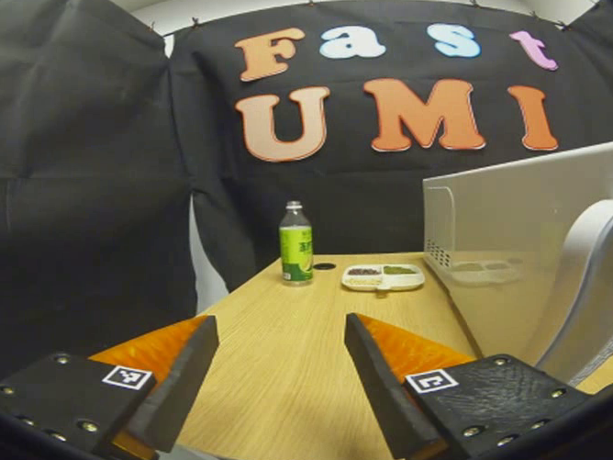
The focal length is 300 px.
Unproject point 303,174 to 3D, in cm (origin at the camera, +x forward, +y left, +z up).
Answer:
(90.9, 0.9, 19.7)

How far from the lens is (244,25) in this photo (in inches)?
34.99

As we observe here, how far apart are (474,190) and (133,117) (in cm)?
93.5

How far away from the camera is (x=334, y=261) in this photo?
0.765 metres

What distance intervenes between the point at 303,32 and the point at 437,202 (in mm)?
878

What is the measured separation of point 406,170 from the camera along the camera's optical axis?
842 millimetres

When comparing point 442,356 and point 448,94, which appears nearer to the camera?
point 442,356

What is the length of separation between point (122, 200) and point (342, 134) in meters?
0.695

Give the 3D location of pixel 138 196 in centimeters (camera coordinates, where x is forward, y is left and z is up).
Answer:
(75.7, 49.5, 10.3)

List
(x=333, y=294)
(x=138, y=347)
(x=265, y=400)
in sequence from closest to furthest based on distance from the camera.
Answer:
(x=138, y=347), (x=265, y=400), (x=333, y=294)

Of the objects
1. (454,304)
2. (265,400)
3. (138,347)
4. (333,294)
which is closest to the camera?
(138,347)

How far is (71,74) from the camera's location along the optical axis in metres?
0.486

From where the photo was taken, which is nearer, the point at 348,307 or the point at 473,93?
the point at 348,307

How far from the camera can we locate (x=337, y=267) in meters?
0.702

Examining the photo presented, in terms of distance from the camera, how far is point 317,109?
2.846ft

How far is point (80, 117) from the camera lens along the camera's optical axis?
0.545 meters

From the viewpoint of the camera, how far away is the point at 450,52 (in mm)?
765

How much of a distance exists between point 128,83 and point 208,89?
32.5 centimetres

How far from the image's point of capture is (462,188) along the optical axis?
1.221 feet

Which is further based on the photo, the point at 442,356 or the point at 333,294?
the point at 333,294

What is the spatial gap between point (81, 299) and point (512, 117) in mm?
1420

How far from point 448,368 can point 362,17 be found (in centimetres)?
120.9

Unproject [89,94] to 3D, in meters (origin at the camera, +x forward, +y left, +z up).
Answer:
(0.564, 0.599, 0.420)
